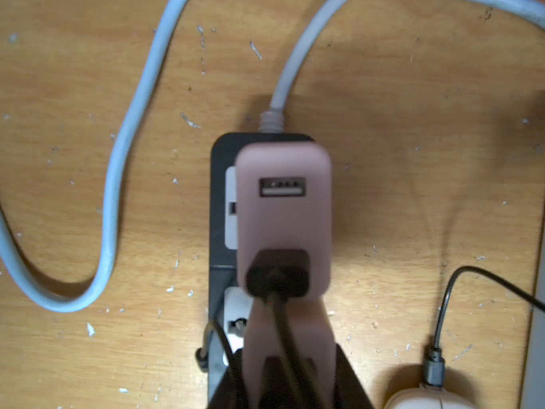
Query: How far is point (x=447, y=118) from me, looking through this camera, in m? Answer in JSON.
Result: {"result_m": 0.136}
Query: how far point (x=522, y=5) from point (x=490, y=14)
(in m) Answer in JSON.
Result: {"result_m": 0.012}
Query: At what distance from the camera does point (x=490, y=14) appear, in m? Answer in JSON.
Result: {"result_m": 0.132}
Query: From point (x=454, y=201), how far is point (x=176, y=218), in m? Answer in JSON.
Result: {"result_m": 0.149}
